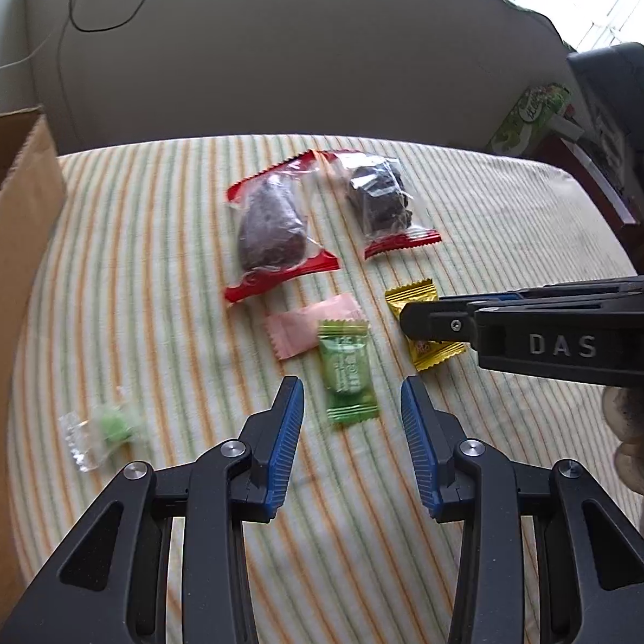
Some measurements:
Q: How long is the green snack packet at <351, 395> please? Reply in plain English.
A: I'd guess 47 millimeters.
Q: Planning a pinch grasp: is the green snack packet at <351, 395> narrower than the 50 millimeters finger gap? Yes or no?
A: Yes
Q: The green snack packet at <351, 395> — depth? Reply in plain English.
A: 146 millimeters, roughly.
